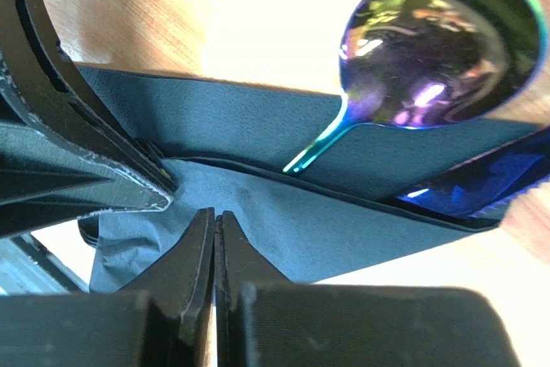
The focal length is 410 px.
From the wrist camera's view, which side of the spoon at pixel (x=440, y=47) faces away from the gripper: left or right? right
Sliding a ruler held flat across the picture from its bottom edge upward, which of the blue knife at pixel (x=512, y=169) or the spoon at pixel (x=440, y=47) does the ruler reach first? the blue knife
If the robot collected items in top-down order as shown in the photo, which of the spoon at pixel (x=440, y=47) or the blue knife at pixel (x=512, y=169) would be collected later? the blue knife
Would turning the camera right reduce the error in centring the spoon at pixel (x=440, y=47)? yes
